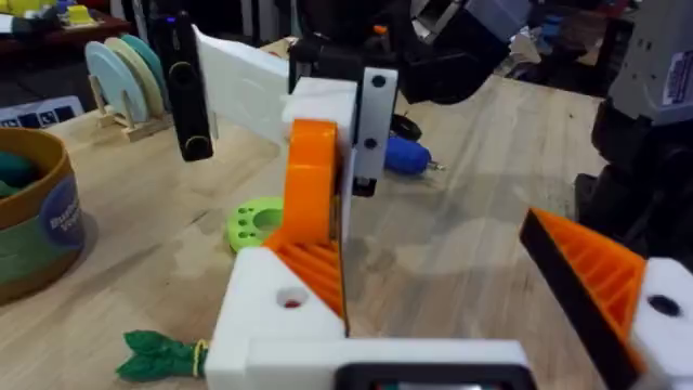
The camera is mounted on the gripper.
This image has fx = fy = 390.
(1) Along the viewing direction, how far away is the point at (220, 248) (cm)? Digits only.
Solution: 39.6
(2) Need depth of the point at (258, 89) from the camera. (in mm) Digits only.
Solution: 265
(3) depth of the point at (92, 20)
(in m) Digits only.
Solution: 1.403
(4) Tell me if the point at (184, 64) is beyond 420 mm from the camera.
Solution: No.
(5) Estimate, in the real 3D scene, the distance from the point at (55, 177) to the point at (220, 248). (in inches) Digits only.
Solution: 5.9
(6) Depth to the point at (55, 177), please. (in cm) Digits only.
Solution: 31.2
